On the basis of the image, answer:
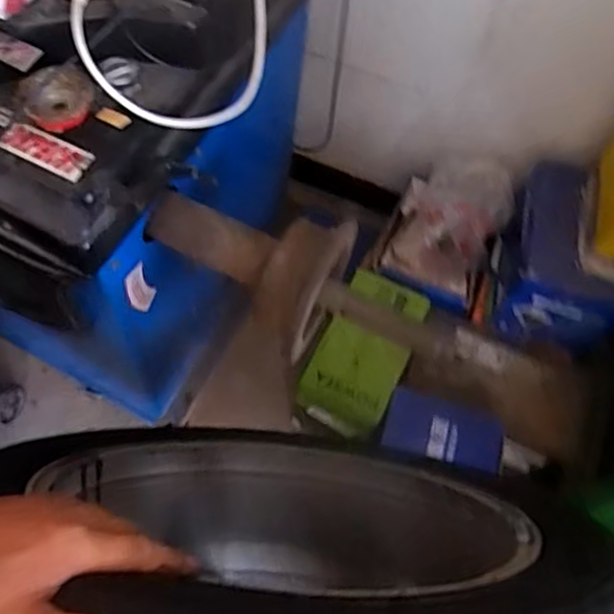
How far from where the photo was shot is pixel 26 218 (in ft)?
2.075

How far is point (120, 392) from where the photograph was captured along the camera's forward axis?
3.951 feet

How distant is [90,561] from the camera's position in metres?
0.404

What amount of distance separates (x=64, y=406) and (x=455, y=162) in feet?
2.996

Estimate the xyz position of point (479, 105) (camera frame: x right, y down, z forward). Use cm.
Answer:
(31.6, -37.2, 113.1)

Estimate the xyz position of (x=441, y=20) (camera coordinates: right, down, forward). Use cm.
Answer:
(22.9, -48.8, 102.6)

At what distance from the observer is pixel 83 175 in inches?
24.40

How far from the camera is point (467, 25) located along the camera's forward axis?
40.21 inches

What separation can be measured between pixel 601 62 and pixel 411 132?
13.97 inches

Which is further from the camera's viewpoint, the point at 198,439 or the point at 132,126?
the point at 198,439

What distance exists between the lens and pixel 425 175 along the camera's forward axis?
4.180 ft

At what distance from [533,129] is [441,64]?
0.658 ft

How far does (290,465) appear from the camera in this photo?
91.6 centimetres

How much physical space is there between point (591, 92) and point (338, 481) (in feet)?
2.456

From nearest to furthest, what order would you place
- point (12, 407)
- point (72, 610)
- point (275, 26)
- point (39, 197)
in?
1. point (72, 610)
2. point (39, 197)
3. point (275, 26)
4. point (12, 407)

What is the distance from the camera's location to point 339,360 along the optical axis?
1080 mm

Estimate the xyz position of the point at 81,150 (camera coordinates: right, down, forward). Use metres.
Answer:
(-0.232, -0.162, 0.628)

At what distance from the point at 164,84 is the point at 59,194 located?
17.2cm

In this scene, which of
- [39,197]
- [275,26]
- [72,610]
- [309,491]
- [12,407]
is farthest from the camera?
[12,407]

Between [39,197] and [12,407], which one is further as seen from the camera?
[12,407]

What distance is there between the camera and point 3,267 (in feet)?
2.672

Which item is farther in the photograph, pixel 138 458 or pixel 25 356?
pixel 25 356

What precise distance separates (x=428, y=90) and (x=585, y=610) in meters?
0.915
